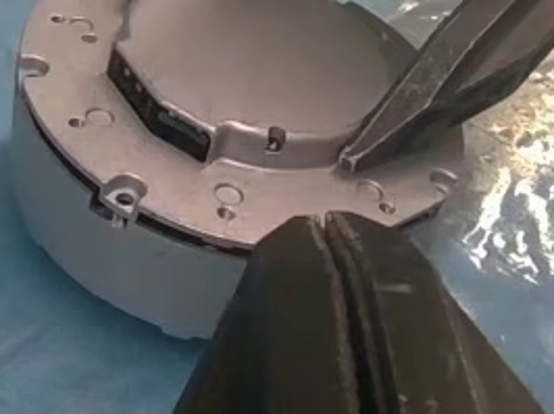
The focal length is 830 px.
The image puts the motor housing at (84,221) at a depth of 0.146 metres.
The camera depth at the point at (365,119) is 0.159 metres.
From the viewpoint of this photo, the point at (65,385) is 0.150 metres away.
The distance from the camera to the point at (469,3) is 0.161 metres.
The distance from the camera to the point at (61,250) is 0.153 metres.
The point at (455,67) and the motor housing at (84,221) are 0.074 metres apart.
From where the picture was taken, the point at (269,152) is about 0.151 metres away.
